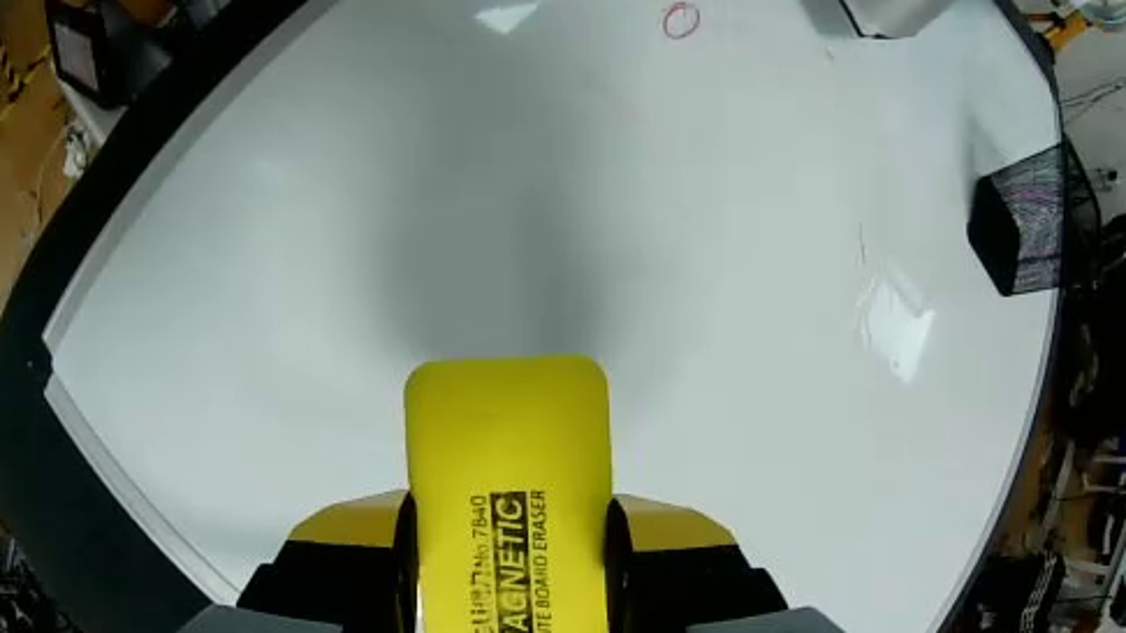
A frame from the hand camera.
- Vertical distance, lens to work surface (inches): 7.8
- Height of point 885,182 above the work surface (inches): 0.0
